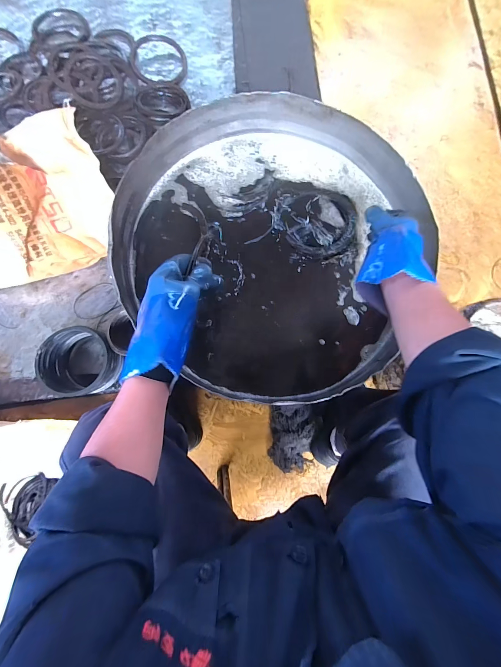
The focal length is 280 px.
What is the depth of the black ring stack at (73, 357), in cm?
72.3
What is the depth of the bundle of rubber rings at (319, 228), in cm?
57.7
